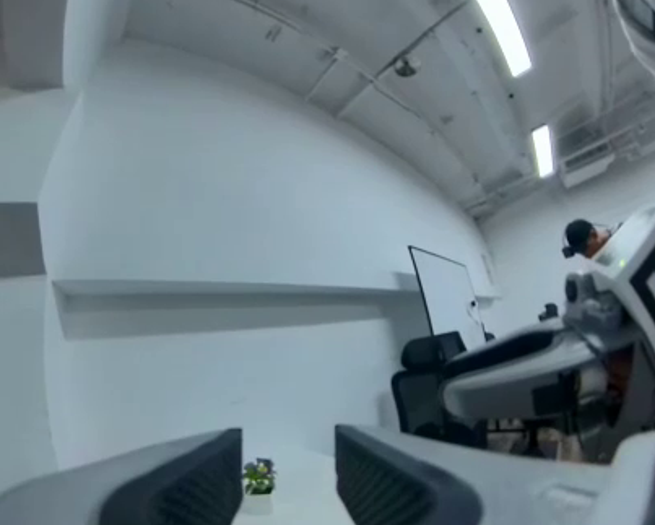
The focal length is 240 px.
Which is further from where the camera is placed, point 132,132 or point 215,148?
point 215,148

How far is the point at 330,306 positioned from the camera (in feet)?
4.045

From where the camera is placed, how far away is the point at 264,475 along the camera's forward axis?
45.7 centimetres

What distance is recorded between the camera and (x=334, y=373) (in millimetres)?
1088

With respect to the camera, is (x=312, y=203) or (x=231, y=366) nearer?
(x=231, y=366)

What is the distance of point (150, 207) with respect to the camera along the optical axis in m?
0.674

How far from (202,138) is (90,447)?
1220mm

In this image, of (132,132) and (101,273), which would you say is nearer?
(101,273)

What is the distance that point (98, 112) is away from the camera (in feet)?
2.154

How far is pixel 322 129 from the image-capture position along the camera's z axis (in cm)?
164.2

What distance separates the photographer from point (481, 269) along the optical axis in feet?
10.439

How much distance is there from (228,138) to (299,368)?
107.9cm

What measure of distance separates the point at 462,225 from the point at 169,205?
132.09 inches

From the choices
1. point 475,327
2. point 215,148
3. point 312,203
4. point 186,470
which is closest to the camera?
point 186,470

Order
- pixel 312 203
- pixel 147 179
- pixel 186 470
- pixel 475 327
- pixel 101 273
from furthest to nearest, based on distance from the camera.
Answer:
pixel 475 327, pixel 312 203, pixel 147 179, pixel 101 273, pixel 186 470

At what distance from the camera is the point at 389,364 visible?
4.510 ft

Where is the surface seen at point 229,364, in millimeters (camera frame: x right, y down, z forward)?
(-347, 367, 782)

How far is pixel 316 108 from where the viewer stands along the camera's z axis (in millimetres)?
1731

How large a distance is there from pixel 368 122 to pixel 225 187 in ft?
5.272

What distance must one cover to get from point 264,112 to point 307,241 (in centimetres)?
82.9

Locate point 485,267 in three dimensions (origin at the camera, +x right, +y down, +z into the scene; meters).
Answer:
(2.234, -0.001, 3.340)

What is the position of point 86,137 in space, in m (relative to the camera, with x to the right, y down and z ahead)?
(-0.810, -0.506, 0.599)

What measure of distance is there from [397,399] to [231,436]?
50.61 inches
